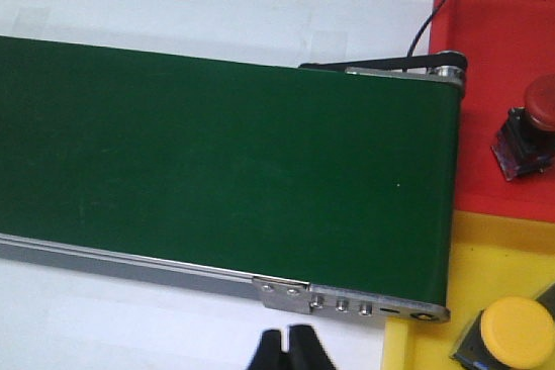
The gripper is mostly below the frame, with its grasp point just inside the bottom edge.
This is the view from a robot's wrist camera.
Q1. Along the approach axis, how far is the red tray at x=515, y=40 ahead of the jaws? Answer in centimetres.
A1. 35.0

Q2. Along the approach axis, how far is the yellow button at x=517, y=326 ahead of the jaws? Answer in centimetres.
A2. 13.2

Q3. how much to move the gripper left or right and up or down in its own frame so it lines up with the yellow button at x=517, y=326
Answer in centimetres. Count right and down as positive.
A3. [11.9, 6.8]

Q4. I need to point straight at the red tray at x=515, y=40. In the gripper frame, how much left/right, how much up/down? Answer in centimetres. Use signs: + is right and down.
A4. [18.7, -7.2]

